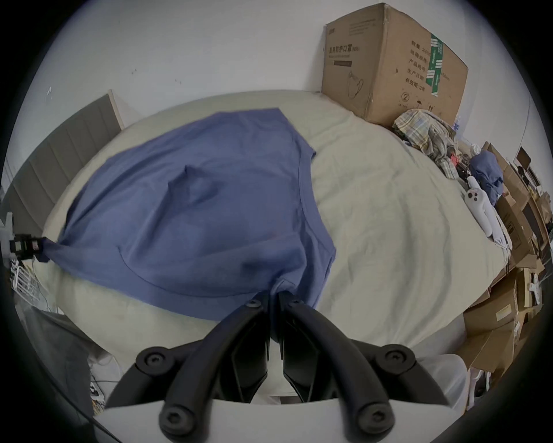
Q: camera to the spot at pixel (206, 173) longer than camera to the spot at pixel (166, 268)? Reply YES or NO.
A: YES.
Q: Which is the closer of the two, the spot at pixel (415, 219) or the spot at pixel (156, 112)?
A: The spot at pixel (415, 219).
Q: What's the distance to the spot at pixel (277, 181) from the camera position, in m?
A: 0.224m.
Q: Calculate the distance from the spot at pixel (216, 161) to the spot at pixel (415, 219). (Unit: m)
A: 0.332m.
